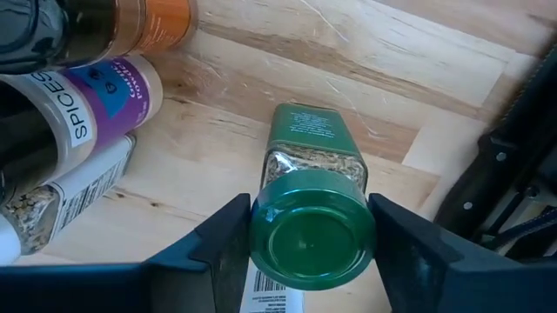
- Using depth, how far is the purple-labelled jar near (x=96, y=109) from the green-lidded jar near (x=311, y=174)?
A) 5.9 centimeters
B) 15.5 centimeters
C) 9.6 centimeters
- C
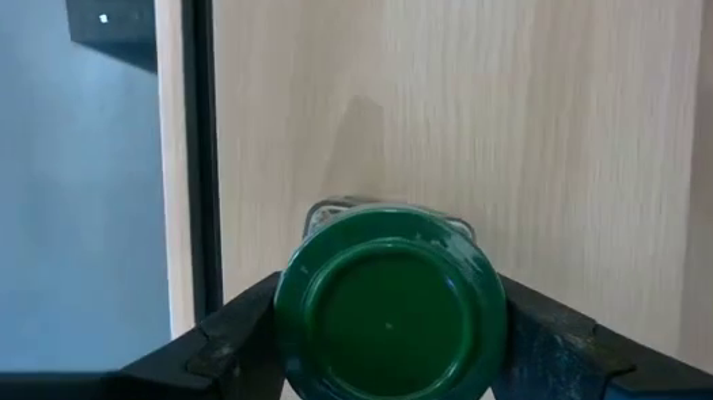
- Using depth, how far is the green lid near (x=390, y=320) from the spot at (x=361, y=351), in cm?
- 0.8 centimeters
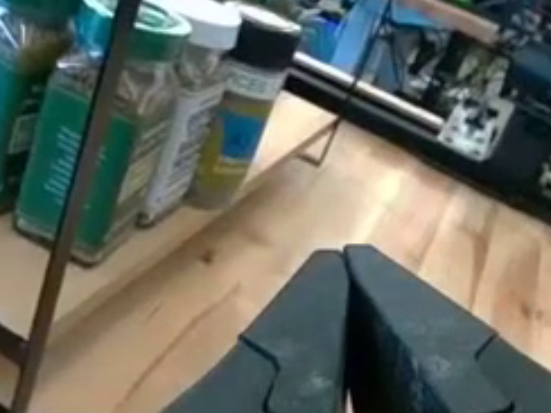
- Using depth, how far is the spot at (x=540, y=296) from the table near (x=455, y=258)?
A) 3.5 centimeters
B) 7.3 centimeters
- B
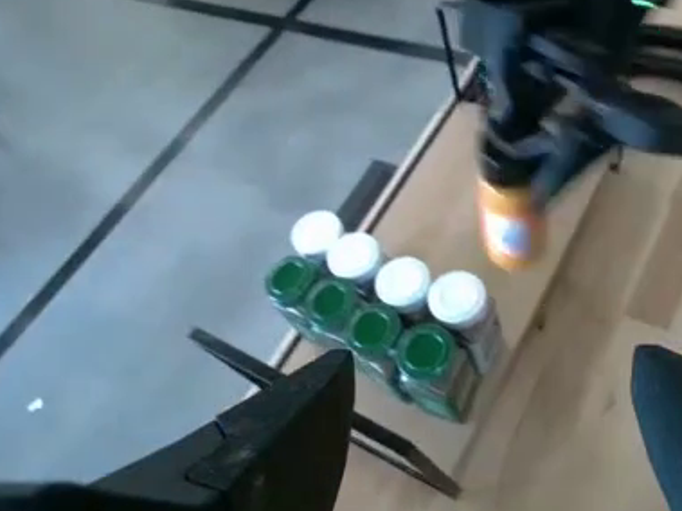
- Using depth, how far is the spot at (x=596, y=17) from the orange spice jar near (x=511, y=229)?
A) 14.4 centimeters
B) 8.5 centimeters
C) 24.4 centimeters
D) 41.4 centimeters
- A
